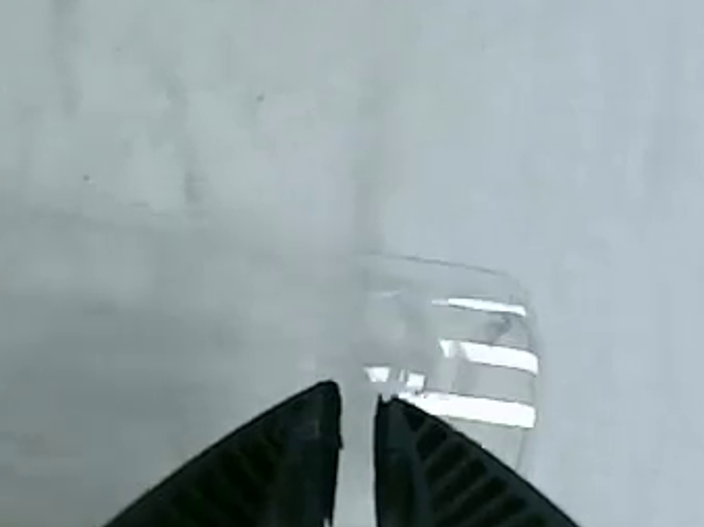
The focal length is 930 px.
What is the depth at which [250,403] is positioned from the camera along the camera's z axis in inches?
6.97

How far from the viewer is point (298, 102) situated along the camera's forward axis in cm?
20.2

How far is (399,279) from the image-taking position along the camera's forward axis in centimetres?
19.4

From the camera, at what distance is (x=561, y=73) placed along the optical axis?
0.226 m

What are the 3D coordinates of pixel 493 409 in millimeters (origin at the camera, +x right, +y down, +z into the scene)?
(29, 30, 192)

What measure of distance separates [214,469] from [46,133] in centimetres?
9.5

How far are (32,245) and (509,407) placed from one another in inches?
3.90

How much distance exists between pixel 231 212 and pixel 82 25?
0.048 m

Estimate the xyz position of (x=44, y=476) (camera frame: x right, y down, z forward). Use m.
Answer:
(-0.053, 0.037, 0.165)

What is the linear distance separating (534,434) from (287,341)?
2.22 inches

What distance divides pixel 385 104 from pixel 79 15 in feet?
0.213

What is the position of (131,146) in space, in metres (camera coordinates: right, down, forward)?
(-0.043, -0.023, 0.189)

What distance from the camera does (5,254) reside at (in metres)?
0.175

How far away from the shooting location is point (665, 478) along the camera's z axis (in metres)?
0.203

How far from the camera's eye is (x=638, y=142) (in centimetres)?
22.7

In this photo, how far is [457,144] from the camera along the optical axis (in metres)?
0.211

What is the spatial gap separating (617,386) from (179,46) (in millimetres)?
120

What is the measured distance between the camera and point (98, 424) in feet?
0.556
